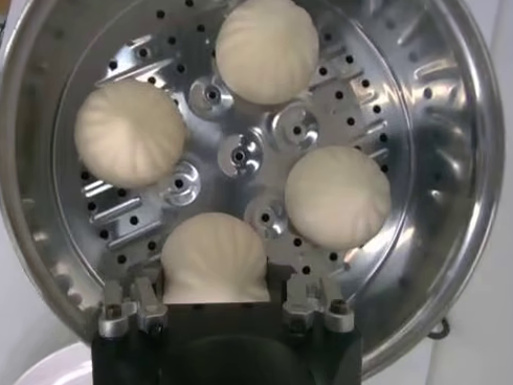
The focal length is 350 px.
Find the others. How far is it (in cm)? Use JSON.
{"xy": [130, 133], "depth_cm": 21.8}
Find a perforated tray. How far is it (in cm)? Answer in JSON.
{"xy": [237, 157], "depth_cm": 26.6}
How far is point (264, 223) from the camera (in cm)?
26.6
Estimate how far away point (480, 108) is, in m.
0.21
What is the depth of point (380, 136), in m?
0.27
